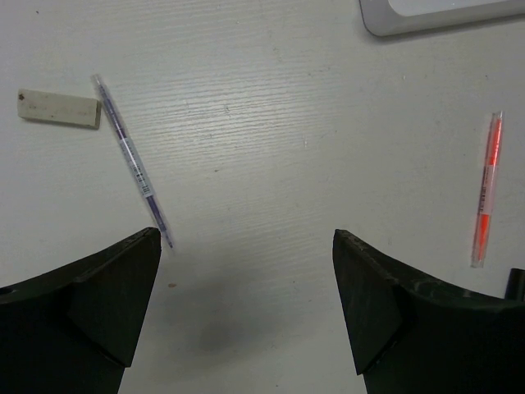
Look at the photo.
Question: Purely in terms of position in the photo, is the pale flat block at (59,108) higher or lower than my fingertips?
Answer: higher

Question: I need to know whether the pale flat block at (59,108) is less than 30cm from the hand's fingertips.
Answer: yes

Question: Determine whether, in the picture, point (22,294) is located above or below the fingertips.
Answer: below

